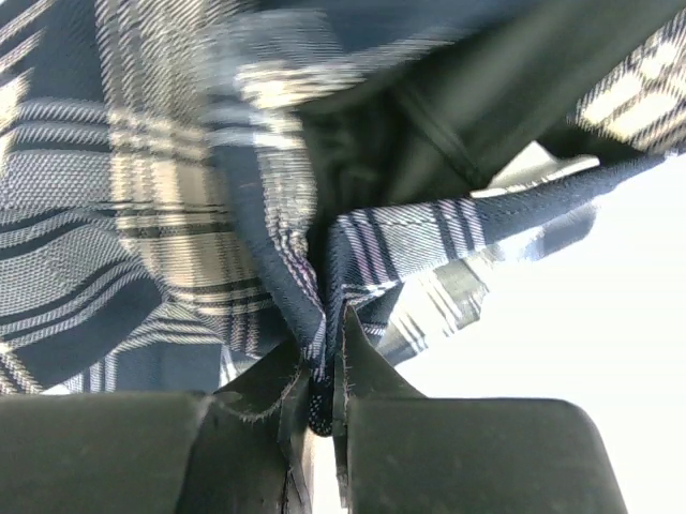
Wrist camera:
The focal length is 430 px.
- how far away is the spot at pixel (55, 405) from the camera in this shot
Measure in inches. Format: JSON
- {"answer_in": 1.3}
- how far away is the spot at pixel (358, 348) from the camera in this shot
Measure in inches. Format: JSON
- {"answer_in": 4.0}
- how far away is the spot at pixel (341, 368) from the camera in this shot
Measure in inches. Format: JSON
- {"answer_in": 3.6}
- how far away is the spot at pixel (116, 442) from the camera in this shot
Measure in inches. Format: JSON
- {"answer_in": 1.2}
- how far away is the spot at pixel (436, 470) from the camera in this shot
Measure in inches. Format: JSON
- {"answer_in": 1.2}
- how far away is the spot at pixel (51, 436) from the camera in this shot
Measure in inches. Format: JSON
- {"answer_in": 1.3}
